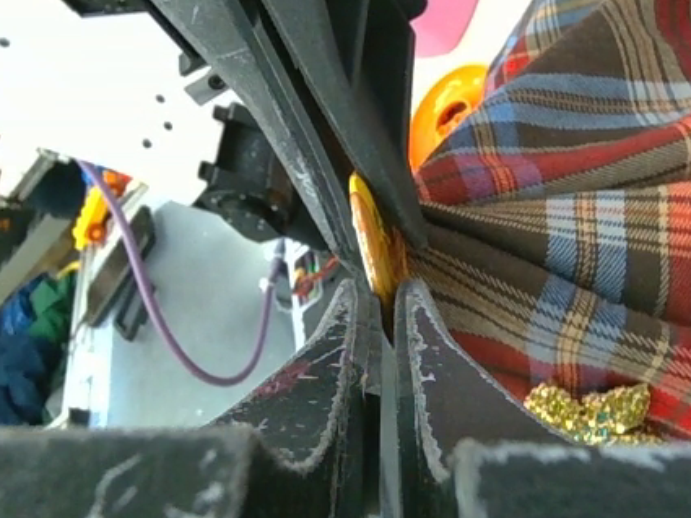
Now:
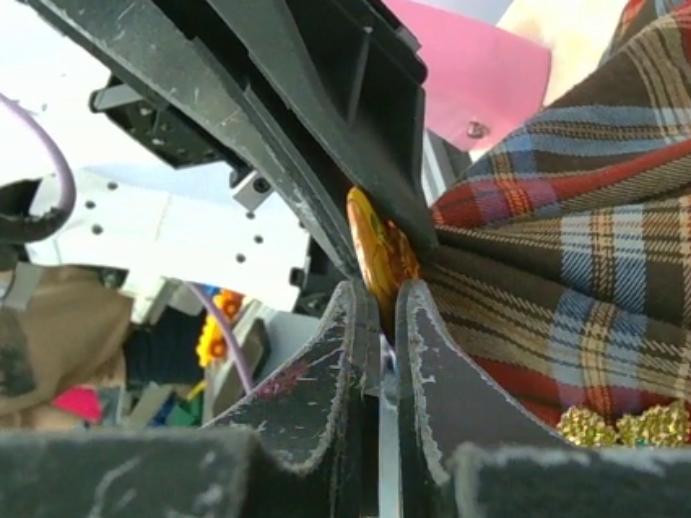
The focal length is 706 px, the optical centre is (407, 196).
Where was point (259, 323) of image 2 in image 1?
[144, 211]
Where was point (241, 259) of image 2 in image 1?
[147, 144]
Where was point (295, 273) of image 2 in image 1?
[204, 167]
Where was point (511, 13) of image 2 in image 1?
out of view
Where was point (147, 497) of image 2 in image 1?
on the gripper
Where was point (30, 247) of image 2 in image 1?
out of view
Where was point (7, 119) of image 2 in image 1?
out of view
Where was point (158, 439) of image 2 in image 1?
on the gripper
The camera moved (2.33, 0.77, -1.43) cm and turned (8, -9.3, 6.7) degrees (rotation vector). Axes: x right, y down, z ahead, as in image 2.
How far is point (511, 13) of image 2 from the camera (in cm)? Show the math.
Match in image 1: out of view, so can't triangulate
Depth by eye ~ 71.3 cm
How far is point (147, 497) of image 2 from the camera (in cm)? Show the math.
Match in image 1: it moves with the camera, so can't triangulate
Depth by eye ~ 3.2 cm
